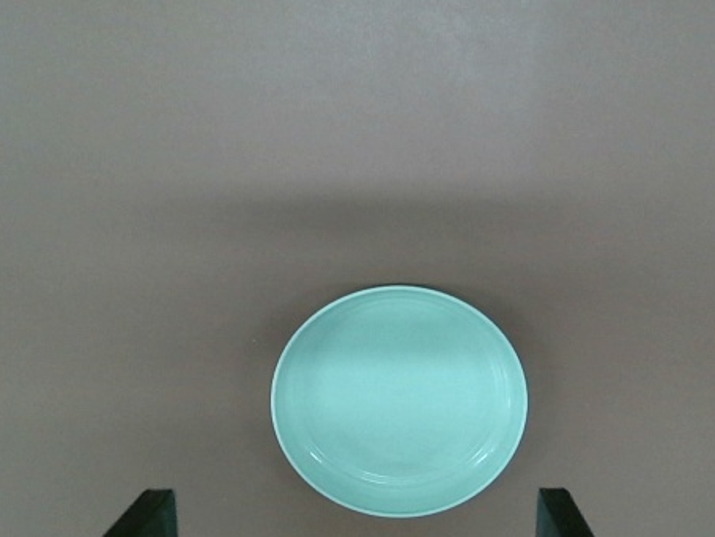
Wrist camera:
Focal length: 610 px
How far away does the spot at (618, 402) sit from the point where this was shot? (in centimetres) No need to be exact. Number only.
48

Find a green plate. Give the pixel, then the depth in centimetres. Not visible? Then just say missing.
(400, 399), 49 centimetres

